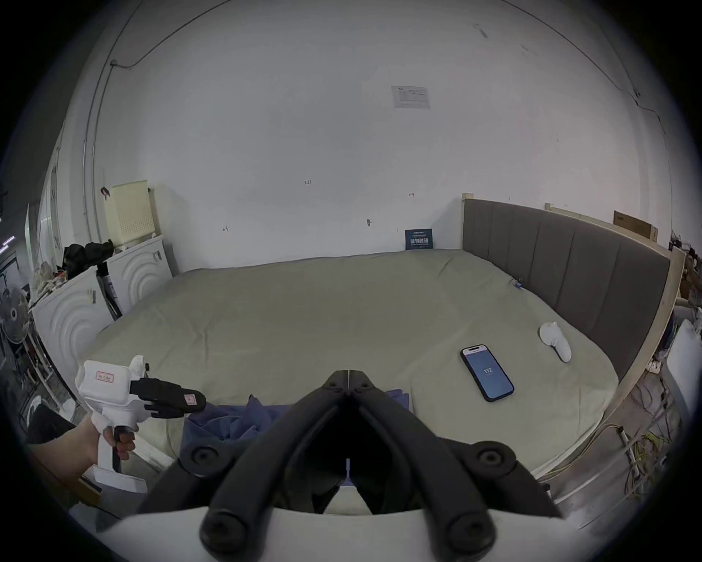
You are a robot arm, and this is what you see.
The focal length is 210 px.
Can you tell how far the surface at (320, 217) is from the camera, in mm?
approx. 1233 mm
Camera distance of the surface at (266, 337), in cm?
approx. 55.1 cm
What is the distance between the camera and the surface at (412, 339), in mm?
approx. 498 mm
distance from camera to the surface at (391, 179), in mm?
approx. 1133 mm
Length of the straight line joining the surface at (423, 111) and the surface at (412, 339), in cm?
approx. 129.7 cm
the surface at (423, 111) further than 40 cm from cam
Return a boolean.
true
